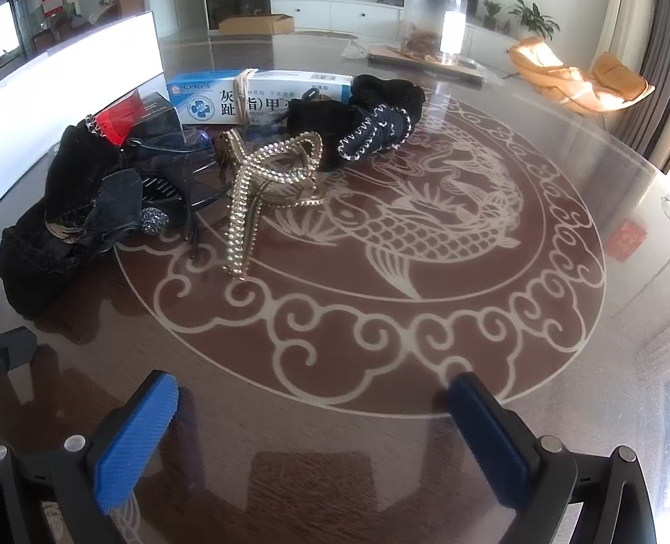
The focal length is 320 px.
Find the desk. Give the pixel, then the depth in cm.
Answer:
(410, 445), 10.1 cm

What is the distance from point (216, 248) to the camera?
15.0cm

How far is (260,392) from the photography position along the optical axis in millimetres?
111

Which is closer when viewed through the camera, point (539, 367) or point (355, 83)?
point (539, 367)

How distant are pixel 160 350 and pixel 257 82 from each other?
0.183 m

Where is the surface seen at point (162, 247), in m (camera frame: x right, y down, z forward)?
(-0.089, -0.013, 0.149)

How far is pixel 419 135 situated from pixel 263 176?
145 millimetres

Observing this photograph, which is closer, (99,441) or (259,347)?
(99,441)

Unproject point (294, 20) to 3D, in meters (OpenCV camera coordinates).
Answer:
(-0.316, -2.336, 2.275)

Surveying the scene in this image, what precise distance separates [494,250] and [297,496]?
0.492ft

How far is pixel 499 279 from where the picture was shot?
0.149 meters

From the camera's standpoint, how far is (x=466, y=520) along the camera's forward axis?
0.083m

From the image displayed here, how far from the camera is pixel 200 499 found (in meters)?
0.083

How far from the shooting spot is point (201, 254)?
14.8 cm

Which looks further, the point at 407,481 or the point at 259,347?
the point at 259,347

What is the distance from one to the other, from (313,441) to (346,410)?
0.055 feet

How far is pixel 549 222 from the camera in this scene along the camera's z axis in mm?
181

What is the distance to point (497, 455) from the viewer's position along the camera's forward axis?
70 mm
